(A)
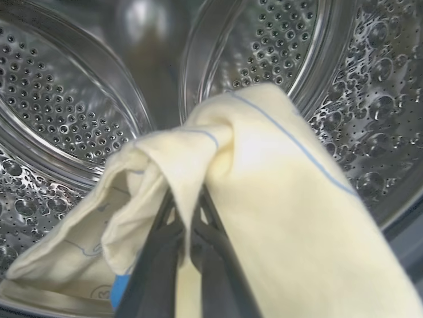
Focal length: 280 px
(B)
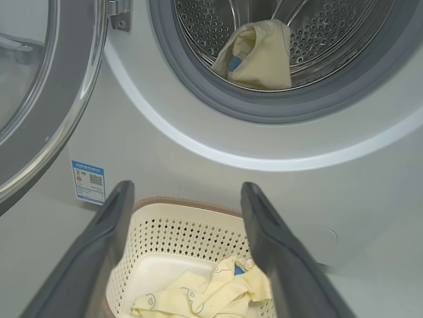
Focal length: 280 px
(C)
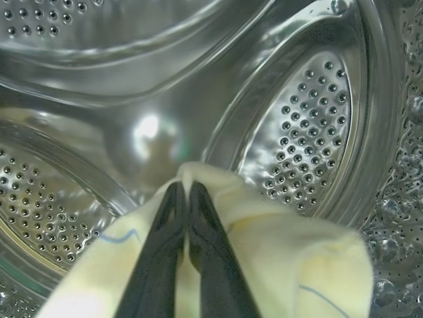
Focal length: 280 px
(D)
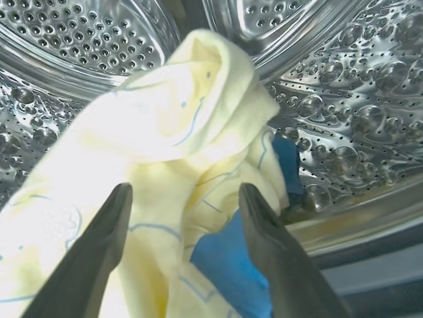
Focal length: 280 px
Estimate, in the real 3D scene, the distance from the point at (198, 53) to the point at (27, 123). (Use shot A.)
0.236 meters

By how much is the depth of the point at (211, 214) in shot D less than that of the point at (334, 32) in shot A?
0.210 meters

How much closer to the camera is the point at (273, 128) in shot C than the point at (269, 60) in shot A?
0.057 meters

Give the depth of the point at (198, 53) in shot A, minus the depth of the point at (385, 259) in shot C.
0.082 meters

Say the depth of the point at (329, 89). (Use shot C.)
0.299 meters

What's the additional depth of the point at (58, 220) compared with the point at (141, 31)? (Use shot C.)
0.052 meters

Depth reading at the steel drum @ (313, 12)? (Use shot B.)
0.604 meters

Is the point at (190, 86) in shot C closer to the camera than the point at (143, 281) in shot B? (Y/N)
Y

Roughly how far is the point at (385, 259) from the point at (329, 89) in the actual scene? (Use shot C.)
0.170 meters

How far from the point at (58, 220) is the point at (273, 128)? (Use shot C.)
0.264 meters

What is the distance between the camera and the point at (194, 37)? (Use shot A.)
0.342 meters

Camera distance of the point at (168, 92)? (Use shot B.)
0.423 meters

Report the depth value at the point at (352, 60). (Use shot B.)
0.408 meters

